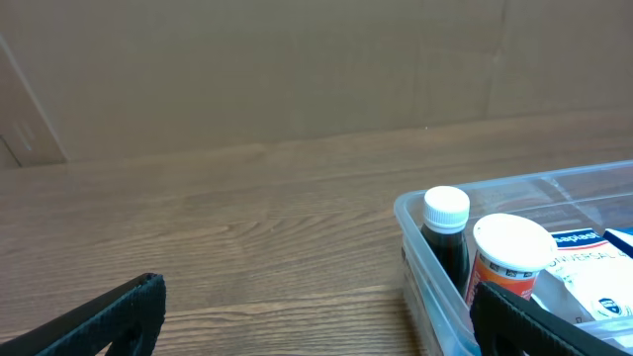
In this image, is the container seen at (577, 198) less than 0.4 m from the tips of the fingers? Return a boolean.

true

